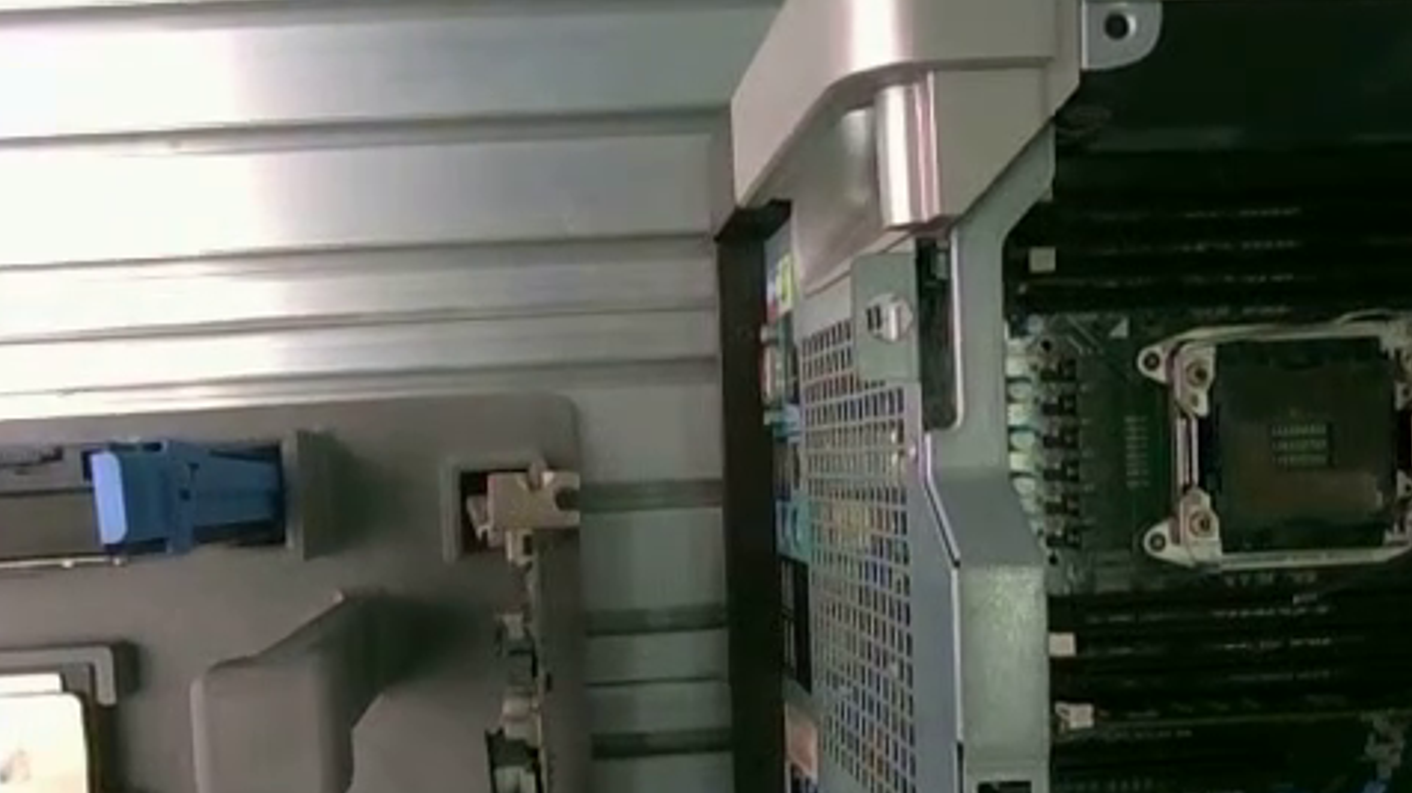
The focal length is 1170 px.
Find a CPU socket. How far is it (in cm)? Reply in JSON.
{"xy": [1303, 423], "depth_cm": 36.0}
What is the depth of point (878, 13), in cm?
20.7
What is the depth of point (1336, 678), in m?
0.36
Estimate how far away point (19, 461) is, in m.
0.22
